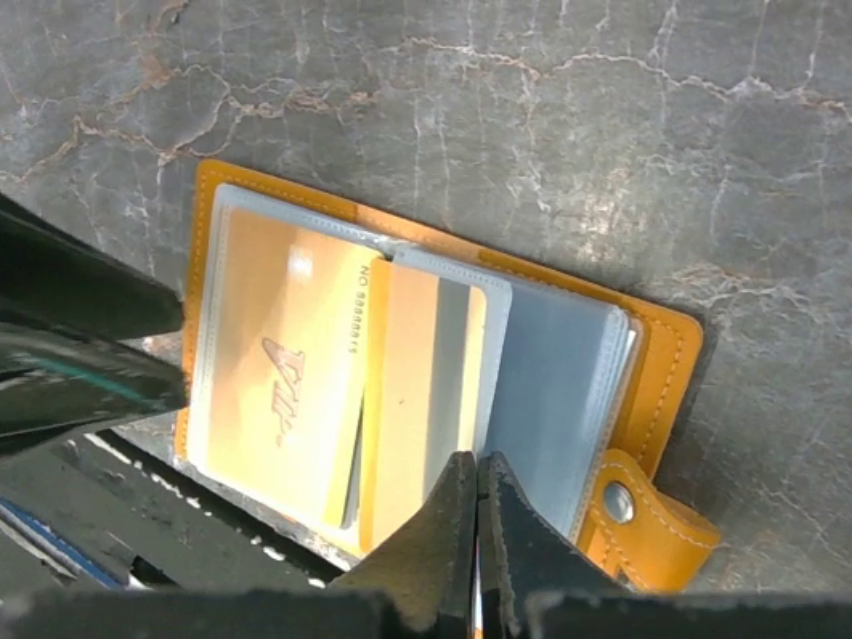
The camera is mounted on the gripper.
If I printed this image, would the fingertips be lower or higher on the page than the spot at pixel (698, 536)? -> higher
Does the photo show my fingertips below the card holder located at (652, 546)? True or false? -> false
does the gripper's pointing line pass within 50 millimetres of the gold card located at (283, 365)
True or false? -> false
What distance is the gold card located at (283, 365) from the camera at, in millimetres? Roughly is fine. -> 205
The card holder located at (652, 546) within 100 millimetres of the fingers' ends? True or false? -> true
